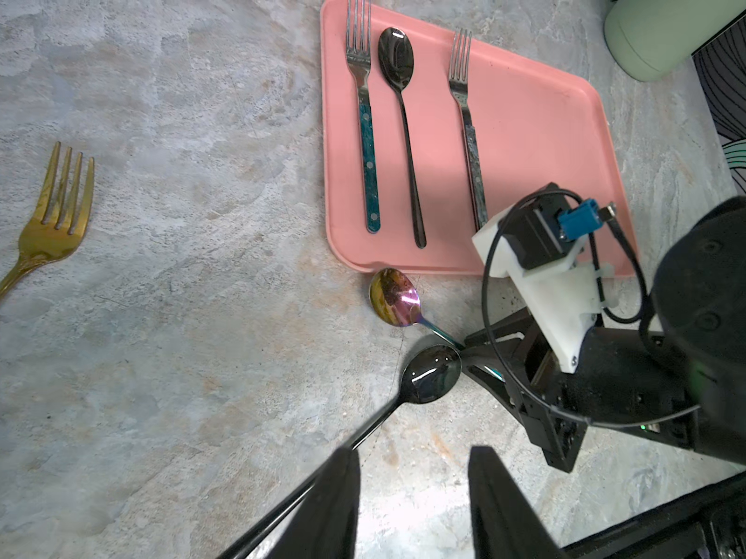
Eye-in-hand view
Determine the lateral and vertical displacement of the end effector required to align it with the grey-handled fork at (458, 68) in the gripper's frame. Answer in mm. right by 50; up by 131
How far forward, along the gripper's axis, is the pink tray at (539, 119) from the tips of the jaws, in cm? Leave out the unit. 37.5
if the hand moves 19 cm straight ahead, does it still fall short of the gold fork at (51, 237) nope
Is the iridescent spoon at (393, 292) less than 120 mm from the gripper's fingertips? nope
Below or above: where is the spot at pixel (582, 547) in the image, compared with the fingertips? below
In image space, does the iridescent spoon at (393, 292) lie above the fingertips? yep
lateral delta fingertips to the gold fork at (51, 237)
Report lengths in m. left by 0.224
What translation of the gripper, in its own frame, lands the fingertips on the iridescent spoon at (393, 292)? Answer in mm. left by 17; down by 30; forward by 155
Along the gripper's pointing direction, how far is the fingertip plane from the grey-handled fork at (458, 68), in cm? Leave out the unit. 35.8
